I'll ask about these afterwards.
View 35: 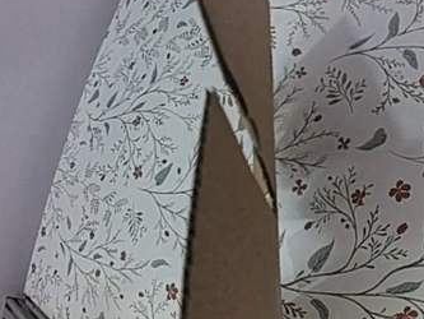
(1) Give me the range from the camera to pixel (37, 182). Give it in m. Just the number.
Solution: 0.727
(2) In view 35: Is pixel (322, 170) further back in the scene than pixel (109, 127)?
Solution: no
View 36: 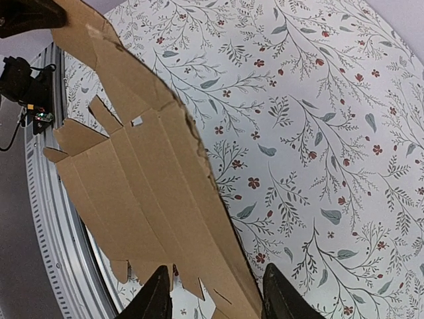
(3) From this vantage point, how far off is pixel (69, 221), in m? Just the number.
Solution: 0.352
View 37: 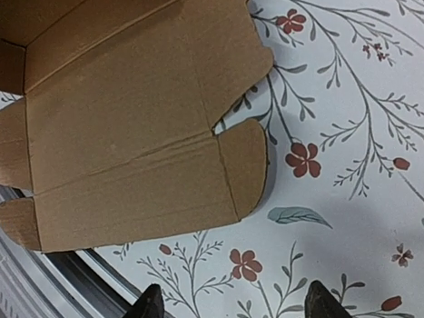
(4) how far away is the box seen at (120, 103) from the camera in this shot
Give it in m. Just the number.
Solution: 0.193
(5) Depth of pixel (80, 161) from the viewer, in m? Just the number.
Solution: 0.207
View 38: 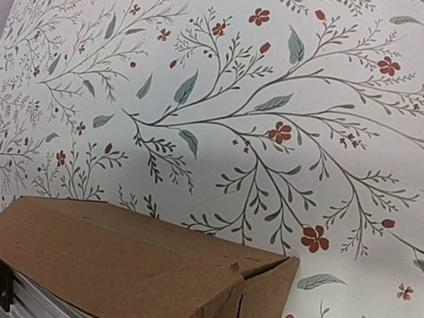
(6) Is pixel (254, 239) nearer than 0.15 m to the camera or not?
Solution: no
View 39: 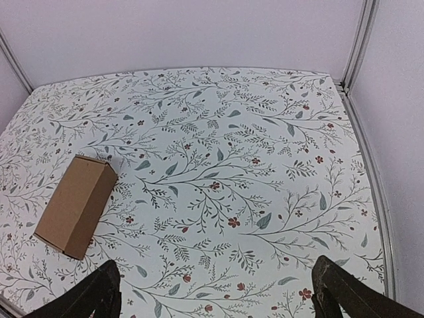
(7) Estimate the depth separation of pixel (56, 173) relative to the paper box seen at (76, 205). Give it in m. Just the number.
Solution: 0.109
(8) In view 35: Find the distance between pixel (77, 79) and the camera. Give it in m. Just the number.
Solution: 0.759
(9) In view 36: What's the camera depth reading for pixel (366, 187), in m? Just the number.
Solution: 0.274
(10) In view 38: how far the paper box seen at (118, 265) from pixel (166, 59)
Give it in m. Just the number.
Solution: 0.197
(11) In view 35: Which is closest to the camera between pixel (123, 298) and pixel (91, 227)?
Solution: pixel (123, 298)
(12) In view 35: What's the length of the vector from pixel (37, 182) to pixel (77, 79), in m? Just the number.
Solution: 0.197
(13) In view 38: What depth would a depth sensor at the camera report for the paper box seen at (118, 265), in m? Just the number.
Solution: 0.115
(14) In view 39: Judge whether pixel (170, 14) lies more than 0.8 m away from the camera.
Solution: no
